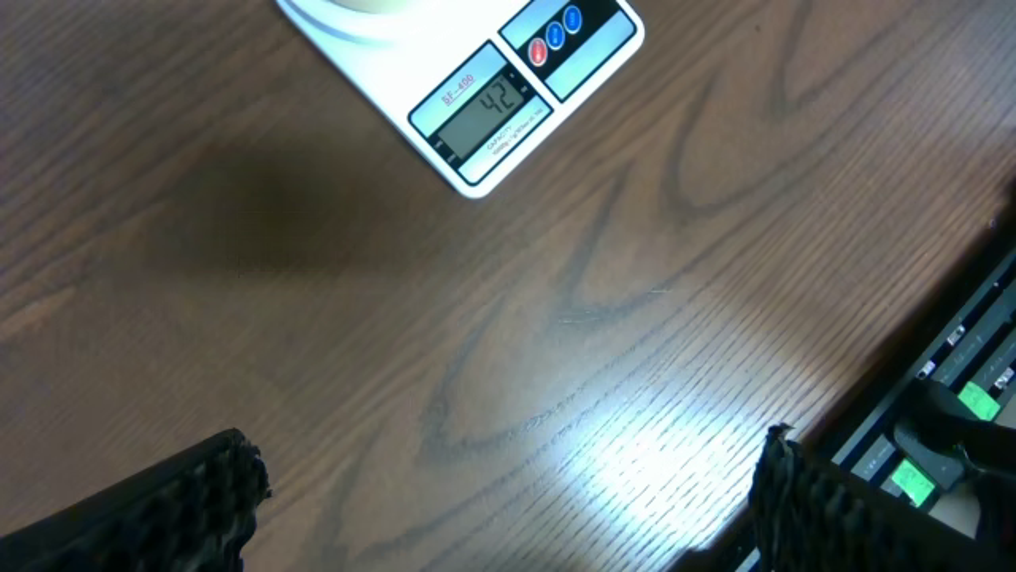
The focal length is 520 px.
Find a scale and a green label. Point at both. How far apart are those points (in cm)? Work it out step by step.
Scale: at (478, 70), depth ≈ 29.6 cm
Green label: at (915, 483), depth ≈ 30.6 cm
Difference across the image ≈ 35.6 cm
Depth difference = 30.6 - 29.6 = 1.0 cm
Total distance = √(difference across the image² + depth difference²) = √(35.6² + 1.0²) = 35.6 cm
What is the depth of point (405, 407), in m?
0.304
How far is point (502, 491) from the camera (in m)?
0.306
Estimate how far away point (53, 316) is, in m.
0.293
